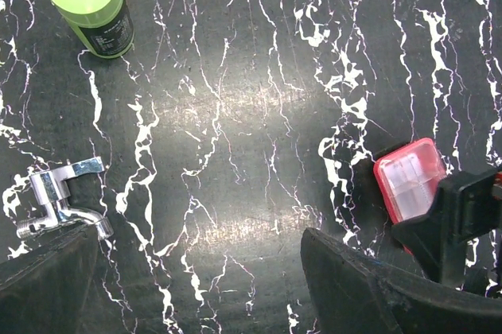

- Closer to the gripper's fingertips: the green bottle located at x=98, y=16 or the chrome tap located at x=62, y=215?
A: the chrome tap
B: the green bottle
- B
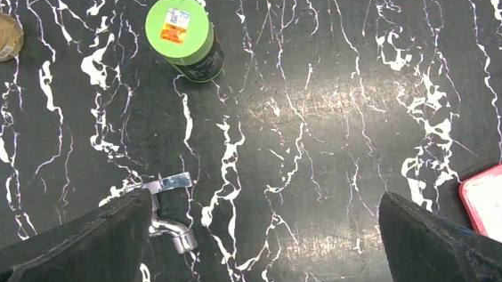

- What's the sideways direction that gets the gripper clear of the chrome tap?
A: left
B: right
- B
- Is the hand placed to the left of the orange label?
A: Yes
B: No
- B
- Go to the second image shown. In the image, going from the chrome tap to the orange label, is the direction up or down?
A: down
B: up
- B
